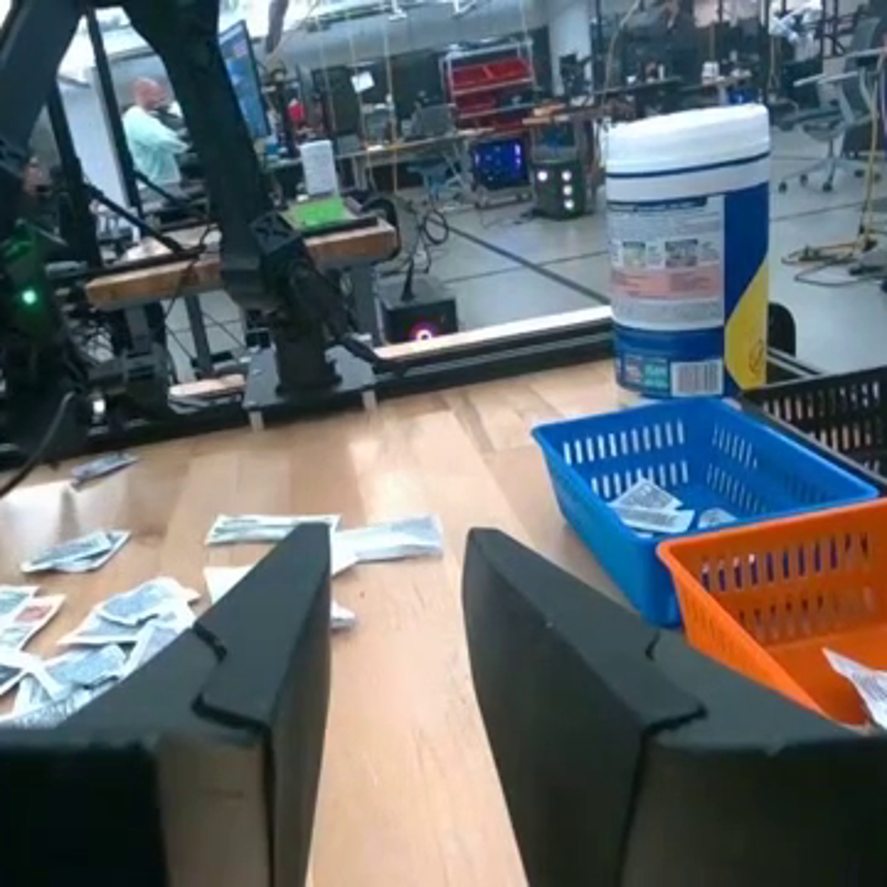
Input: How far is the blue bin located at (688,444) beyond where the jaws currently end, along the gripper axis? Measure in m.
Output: 0.368 m more.
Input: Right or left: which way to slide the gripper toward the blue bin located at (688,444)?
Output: Right, as far as I can tell.
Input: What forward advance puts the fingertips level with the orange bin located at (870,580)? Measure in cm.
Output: Around 21.5 cm to go.
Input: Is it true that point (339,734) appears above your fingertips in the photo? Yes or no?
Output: No.
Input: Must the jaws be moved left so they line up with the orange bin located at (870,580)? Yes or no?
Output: no
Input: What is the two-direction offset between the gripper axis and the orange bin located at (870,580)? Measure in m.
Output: It's 0.232 m to the right and 0.125 m down in the gripper's frame.
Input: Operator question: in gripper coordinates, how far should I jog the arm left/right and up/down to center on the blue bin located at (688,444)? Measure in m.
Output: The alignment correction needed for the blue bin located at (688,444) in the gripper's own frame is 0.213 m to the right and 0.117 m down.
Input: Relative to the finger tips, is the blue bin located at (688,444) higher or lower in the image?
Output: The blue bin located at (688,444) is higher in the image.
